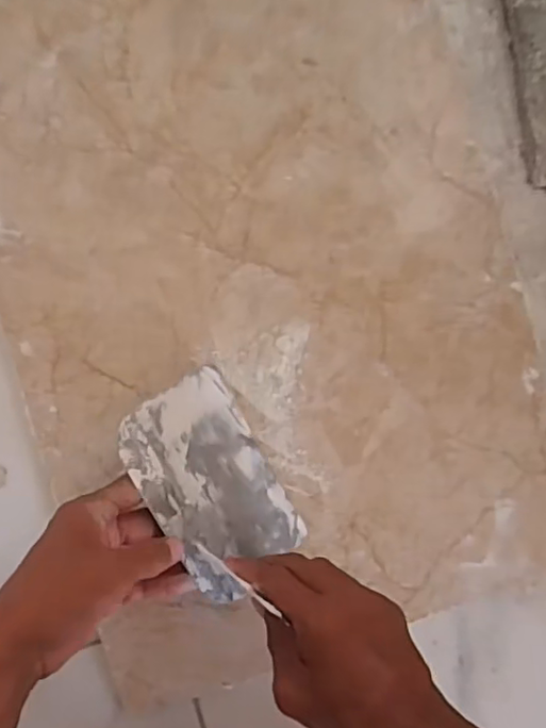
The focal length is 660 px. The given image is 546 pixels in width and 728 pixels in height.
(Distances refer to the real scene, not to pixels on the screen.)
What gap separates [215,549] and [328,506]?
0.309ft

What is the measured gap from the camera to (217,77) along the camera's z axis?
0.48 metres

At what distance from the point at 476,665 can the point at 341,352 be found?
0.833ft

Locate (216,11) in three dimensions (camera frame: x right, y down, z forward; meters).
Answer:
(-0.042, -0.245, 0.487)

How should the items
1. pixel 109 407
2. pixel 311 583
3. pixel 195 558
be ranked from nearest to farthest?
pixel 311 583, pixel 195 558, pixel 109 407

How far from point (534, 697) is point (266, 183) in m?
0.43

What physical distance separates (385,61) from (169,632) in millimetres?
436

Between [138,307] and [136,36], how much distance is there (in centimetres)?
18.8

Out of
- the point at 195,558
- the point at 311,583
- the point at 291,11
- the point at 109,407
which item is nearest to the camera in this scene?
the point at 311,583

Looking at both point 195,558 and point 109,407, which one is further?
point 109,407

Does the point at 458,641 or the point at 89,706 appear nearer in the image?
the point at 89,706

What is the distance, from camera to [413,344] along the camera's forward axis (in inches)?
19.56

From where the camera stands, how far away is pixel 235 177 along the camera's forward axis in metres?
0.48

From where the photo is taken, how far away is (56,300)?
17.63 inches

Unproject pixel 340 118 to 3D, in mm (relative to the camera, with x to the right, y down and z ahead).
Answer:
(46, -173, 498)

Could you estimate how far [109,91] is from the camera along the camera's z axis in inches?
18.46

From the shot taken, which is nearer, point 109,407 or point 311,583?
point 311,583

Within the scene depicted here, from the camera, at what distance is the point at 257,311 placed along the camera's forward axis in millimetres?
476

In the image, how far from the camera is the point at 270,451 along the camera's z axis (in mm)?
468

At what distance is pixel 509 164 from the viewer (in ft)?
1.73

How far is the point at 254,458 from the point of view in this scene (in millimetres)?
456

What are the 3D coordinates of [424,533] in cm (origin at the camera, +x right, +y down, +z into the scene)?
(10.8, 12.4, 48.5)

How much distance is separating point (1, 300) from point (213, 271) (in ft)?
0.48
